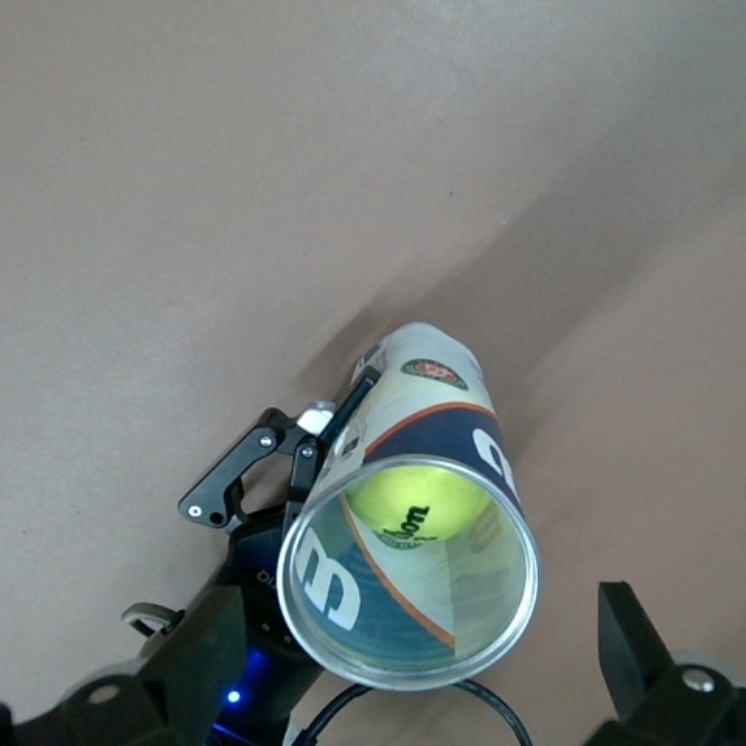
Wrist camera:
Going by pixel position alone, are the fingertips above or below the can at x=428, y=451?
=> below
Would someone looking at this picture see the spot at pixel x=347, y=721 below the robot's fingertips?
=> yes
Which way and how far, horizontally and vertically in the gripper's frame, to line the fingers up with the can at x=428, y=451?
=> 0.1 cm right; 3.4 cm up
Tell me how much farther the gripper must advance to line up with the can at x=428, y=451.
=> 2.4 cm
